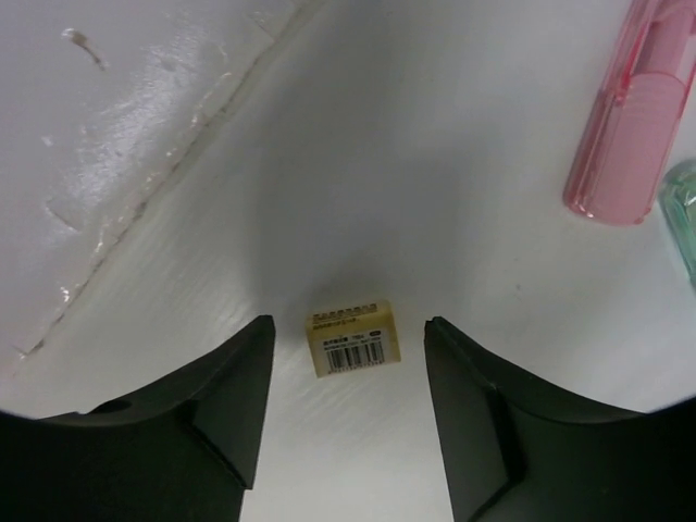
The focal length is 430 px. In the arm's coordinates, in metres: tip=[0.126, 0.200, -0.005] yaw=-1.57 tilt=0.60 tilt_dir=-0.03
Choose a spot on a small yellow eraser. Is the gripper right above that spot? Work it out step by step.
Small yellow eraser: pixel (350, 339)
Spot straight below the gripper: (347, 324)
Gap right in the image ≈ 0.001 m
Gap up in the image ≈ -0.006 m
Image right, in the arm's axes = (cos(yaw), sin(yaw)) = (cos(-1.57), sin(-1.57)) = (0.001, -1.000)
Image up, in the arm's axes = (-sin(yaw), cos(yaw)) = (1.000, 0.001)
Move = gap right × image right + gap up × image up = 0.001 × (0.001, -1.000) + (-0.006) × (1.000, 0.001) = (-0.006, -0.001) m
New position = tip + move = (0.126, 0.200) + (-0.006, -0.001) = (0.120, 0.199) m
Length of the move = √((-0.006)² + (-0.001)²) = 0.006 m
Lined up (within 0.02 m)? 0.006 < 0.02, so yes
